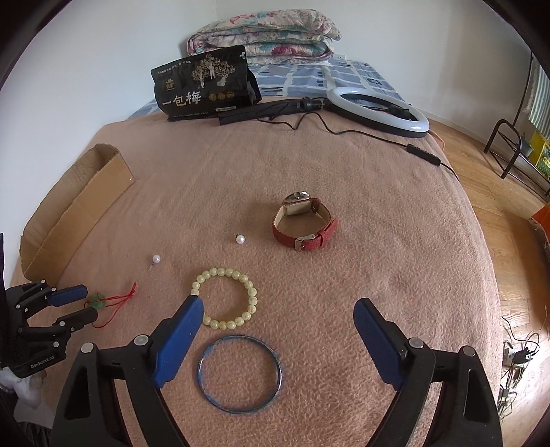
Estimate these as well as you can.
Q: Seen from the camera, which is farther off, the spot at pixel (x=164, y=292) or the spot at pixel (x=409, y=94)?
A: the spot at pixel (x=409, y=94)
Q: Which is the far one, the spot at pixel (x=426, y=171) or the spot at pixel (x=221, y=347)?
A: the spot at pixel (x=426, y=171)
Q: The spot at pixel (x=374, y=192) is how far from the camera?
A: approximately 0.242 m
Q: Please report the distance between the lens and the spot at pixel (x=201, y=372).
A: approximately 0.144 m
Q: From where this photo was taken, how far away is the spot at pixel (x=124, y=221)?
A: approximately 0.240 m
Q: What's the distance between the spot at pixel (x=221, y=347) and the spot at pixel (x=201, y=372)?
A: approximately 0.030 m
